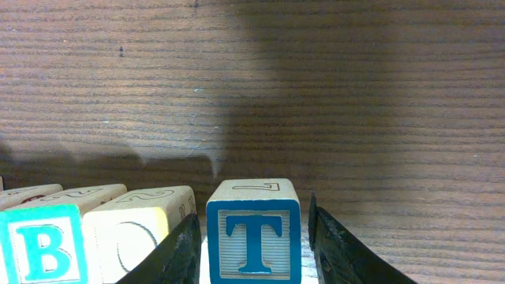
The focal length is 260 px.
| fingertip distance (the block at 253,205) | 21 millimeters |
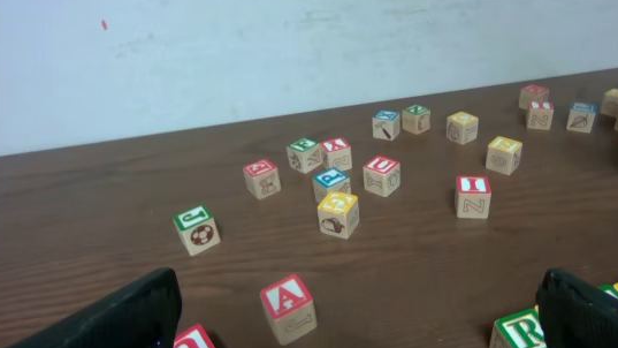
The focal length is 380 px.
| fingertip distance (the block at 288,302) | 184 millimeters |
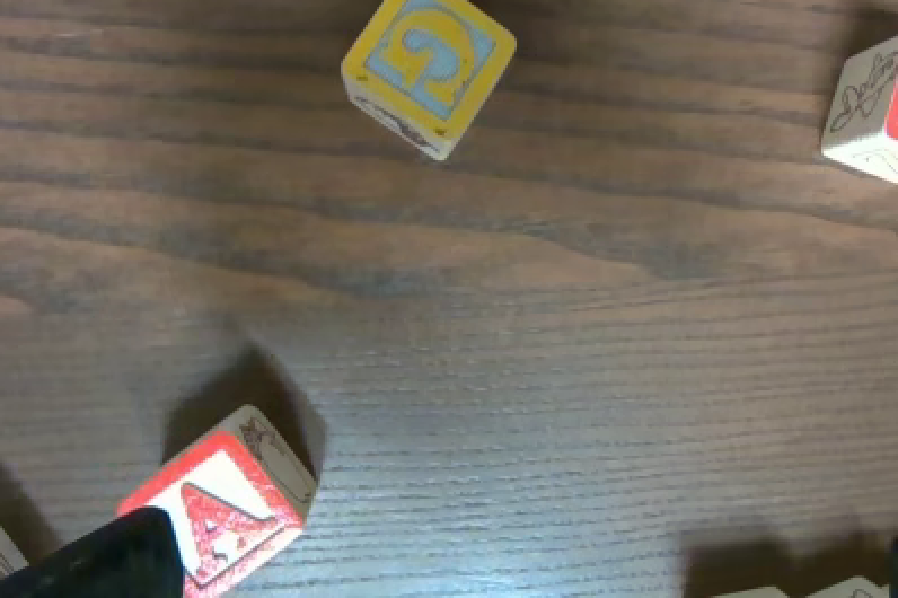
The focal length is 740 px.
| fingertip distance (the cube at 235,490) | 93 millimeters |
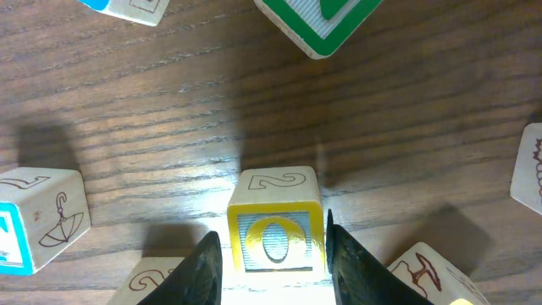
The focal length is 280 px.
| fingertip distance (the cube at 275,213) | 19 millimeters |
